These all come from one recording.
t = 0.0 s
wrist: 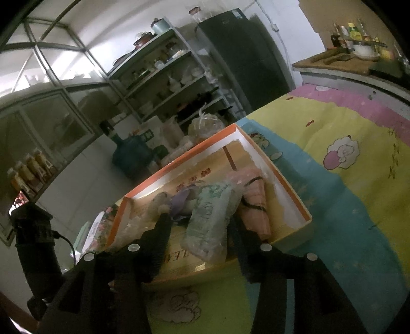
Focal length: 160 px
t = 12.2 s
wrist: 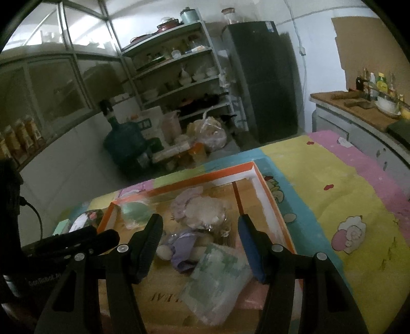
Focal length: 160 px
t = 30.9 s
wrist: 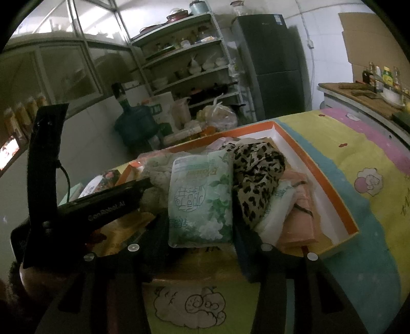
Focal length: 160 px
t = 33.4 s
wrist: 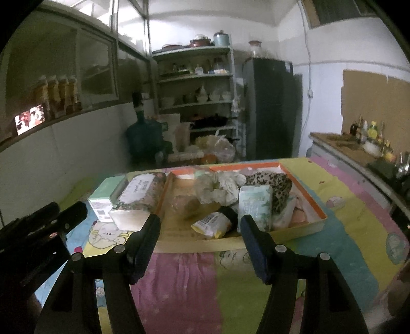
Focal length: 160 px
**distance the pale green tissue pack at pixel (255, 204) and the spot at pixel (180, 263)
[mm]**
142 millimetres.

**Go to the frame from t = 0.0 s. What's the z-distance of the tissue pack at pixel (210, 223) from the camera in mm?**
132 millimetres.

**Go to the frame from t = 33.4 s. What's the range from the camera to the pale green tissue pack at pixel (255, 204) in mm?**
224 millimetres.

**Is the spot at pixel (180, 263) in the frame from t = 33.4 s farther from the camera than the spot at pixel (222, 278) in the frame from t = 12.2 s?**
Yes.

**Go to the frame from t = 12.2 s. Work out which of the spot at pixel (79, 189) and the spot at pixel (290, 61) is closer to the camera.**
The spot at pixel (79, 189).

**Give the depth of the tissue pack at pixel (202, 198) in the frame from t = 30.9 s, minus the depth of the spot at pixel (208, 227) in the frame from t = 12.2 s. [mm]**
-64 millimetres.

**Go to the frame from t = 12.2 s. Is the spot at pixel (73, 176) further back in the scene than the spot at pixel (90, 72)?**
No.

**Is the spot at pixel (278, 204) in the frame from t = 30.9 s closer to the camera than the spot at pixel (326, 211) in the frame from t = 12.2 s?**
Yes.

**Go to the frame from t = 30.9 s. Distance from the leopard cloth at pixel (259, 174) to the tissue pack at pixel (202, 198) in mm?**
50 millimetres.

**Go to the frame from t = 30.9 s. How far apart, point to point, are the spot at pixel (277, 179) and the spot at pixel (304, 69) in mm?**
2071 millimetres.

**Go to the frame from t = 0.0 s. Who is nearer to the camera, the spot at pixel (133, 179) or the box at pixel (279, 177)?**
The box at pixel (279, 177).

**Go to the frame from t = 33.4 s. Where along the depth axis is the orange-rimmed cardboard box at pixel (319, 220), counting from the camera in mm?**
195 millimetres.

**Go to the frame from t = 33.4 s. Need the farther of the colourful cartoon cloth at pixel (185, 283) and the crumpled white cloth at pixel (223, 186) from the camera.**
The crumpled white cloth.

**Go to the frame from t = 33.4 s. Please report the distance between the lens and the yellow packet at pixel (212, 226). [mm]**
223 millimetres.

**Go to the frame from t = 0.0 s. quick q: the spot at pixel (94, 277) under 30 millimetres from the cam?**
No.

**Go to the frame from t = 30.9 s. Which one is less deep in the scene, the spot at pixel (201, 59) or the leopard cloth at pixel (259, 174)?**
The leopard cloth at pixel (259, 174).

